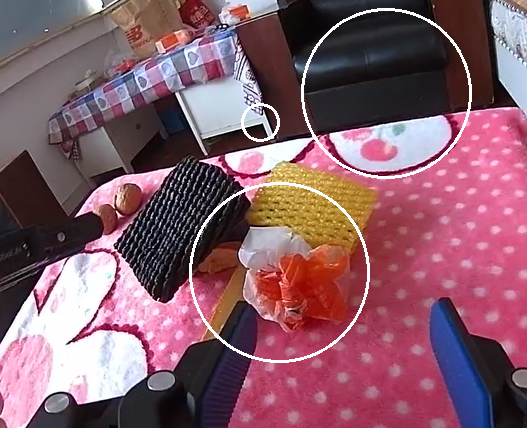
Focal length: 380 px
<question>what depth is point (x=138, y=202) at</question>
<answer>That's 427mm.</answer>
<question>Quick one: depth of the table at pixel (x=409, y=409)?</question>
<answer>Somewhere near 148mm.</answer>
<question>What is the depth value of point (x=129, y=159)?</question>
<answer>The camera is 1998mm from point (x=129, y=159).</answer>
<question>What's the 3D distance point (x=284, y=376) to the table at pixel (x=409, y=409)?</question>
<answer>I get 71mm.</answer>
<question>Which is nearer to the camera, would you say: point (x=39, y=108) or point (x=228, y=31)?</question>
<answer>Point (x=228, y=31).</answer>
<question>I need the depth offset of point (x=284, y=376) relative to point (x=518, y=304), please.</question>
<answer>The gap is 36mm.</answer>
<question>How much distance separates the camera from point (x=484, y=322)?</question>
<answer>That's 162mm.</answer>
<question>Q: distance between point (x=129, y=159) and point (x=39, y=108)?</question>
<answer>They're about 644mm apart.</answer>
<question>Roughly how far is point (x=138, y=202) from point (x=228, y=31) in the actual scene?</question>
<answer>Close to 1159mm.</answer>
